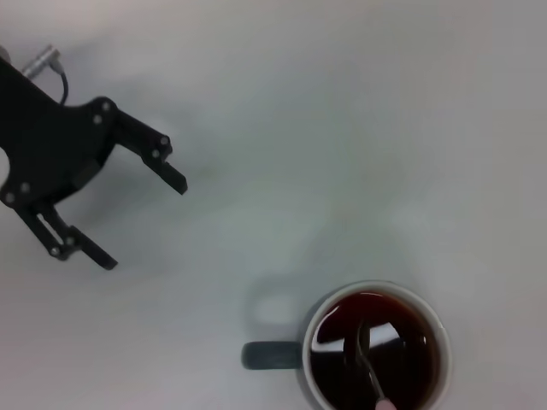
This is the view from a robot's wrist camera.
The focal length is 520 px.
Depth-wise, which is further back, the point at (384, 243) or the point at (59, 185)? Tell me briefly.
the point at (384, 243)

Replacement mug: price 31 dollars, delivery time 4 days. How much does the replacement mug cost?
The replacement mug costs 31 dollars.

The point at (171, 219) vs the liquid located at (410, 363): how much deeper into the scene is the first? A rough figure will do. Answer in a sentence.
The point at (171, 219) is 0.07 metres farther back.

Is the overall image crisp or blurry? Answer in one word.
Blurry

what is distance of the point at (138, 378) to the camera
A rough figure will do. Answer in a sentence.
The depth is 0.36 metres.

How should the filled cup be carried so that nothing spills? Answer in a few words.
Slowly, level and upright

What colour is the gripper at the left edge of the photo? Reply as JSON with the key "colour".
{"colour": "black"}

